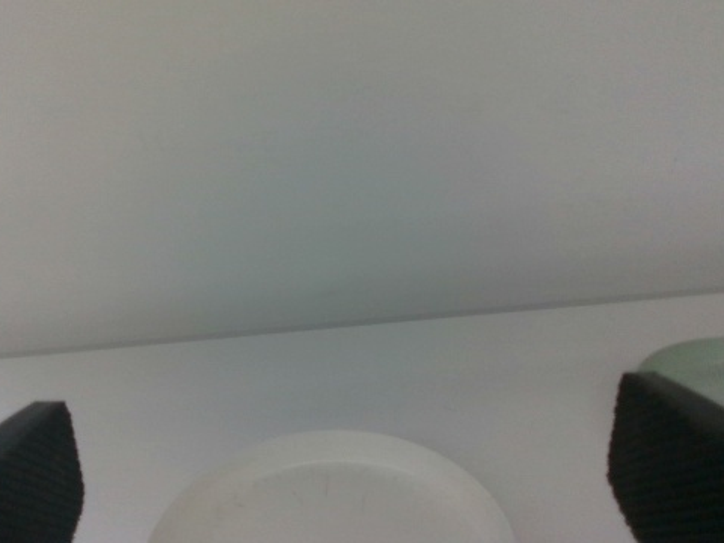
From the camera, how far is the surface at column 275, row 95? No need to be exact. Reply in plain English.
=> The camera is 0.57 meters from the surface at column 275, row 95.
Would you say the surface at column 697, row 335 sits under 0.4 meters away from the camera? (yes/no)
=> No.
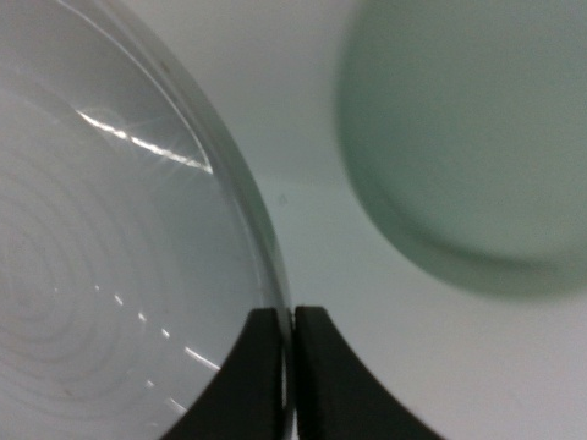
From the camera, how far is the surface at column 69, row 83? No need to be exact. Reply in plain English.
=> The camera is 0.12 meters from the surface at column 69, row 83.
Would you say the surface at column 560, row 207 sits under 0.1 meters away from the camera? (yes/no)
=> No.
